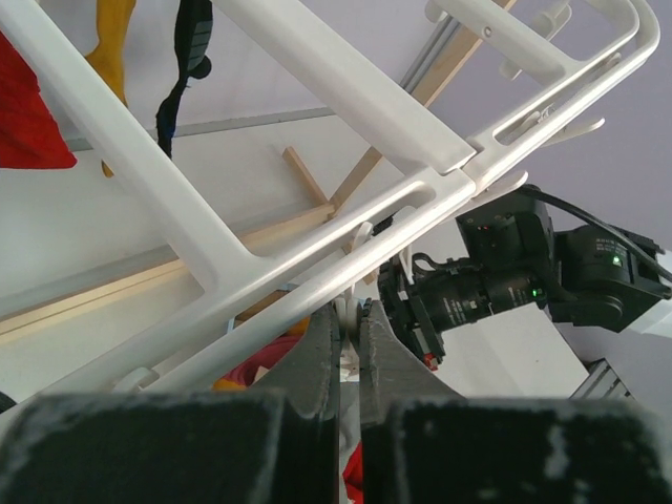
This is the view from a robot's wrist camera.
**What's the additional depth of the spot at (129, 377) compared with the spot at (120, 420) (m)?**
~0.083 meters

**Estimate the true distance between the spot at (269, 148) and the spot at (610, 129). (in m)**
~0.597 meters

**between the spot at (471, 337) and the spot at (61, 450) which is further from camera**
the spot at (471, 337)

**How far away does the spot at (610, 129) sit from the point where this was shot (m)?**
~0.753 meters

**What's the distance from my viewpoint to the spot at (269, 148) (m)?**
~0.813 meters

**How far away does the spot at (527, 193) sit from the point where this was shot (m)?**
~0.349 meters

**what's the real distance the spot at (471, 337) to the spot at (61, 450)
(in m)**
~0.801 meters

